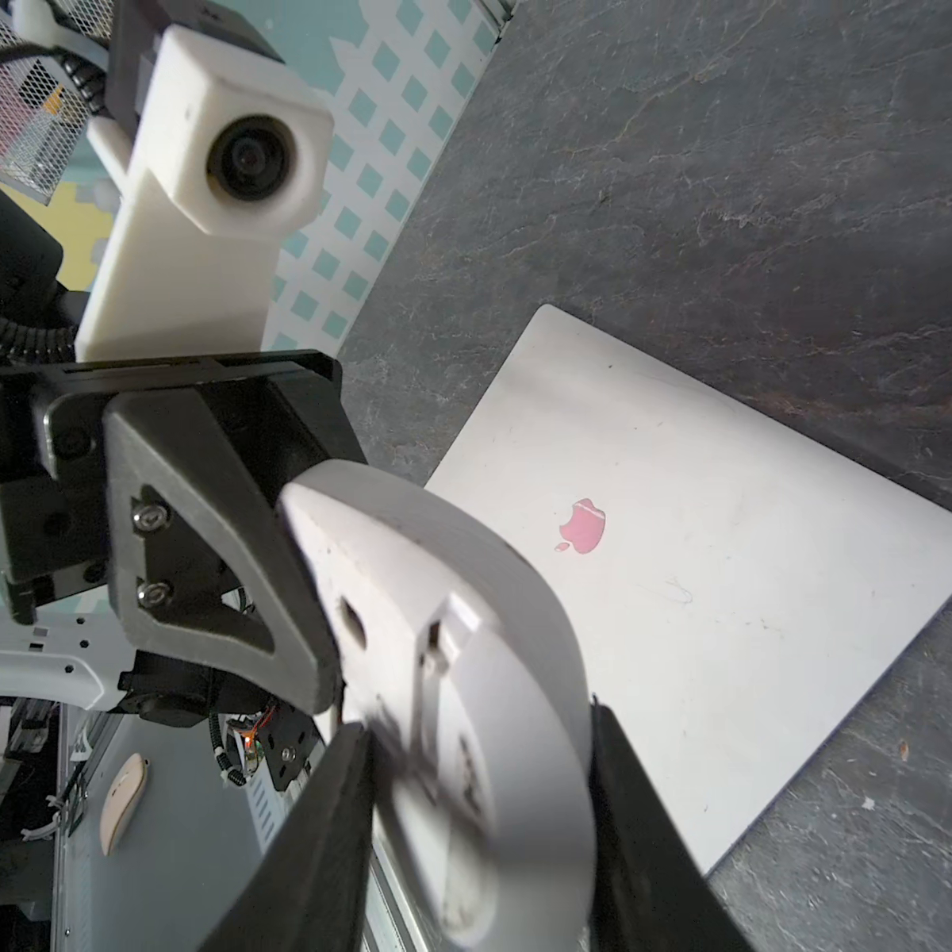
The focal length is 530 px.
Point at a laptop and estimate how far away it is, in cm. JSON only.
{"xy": [746, 570], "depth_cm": 27.5}
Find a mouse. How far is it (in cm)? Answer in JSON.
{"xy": [128, 785], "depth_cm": 66.9}
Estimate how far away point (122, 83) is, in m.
0.125
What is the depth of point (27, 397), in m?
0.129
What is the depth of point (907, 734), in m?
0.217
